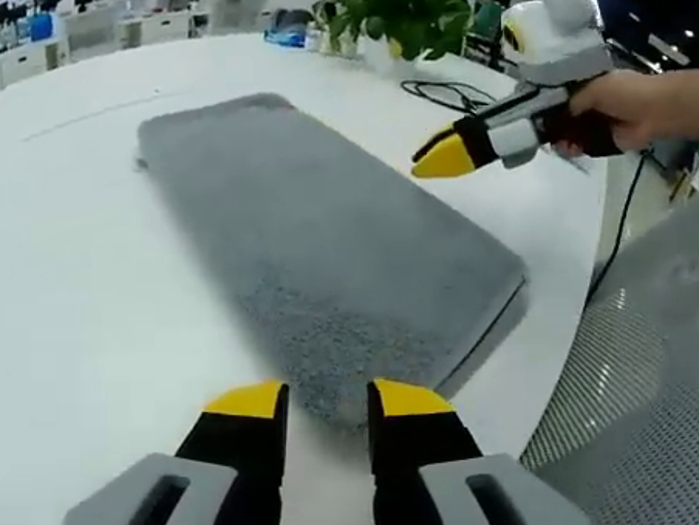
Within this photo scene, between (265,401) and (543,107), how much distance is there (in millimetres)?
233

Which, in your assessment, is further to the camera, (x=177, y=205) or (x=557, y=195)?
(x=557, y=195)

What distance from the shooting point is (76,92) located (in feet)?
1.301

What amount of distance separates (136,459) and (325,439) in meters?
0.090

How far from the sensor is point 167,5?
209.3 centimetres

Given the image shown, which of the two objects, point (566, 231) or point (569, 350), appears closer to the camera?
point (569, 350)

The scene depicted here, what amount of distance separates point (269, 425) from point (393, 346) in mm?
97

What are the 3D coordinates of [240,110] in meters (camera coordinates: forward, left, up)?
(0.330, 0.124, 0.170)

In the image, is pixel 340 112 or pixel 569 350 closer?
pixel 569 350

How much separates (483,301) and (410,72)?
756mm

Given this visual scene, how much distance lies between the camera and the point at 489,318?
188 millimetres

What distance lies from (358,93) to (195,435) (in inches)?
22.04

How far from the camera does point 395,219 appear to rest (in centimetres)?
24.4

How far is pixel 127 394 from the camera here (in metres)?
0.126

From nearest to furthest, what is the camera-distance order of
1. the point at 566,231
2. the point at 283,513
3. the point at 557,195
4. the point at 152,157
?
the point at 283,513 < the point at 152,157 < the point at 566,231 < the point at 557,195

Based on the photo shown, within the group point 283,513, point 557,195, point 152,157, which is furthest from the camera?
point 557,195

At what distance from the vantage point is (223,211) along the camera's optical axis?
22.2 cm

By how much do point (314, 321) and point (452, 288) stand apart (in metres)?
0.091

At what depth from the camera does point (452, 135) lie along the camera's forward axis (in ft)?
0.746

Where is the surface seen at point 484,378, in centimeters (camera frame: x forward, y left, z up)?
(17.5, -8.0, -7.0)

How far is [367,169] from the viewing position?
288 millimetres

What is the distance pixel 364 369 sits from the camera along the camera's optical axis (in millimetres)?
157

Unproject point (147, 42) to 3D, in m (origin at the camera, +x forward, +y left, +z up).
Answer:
(1.750, 1.570, 1.661)
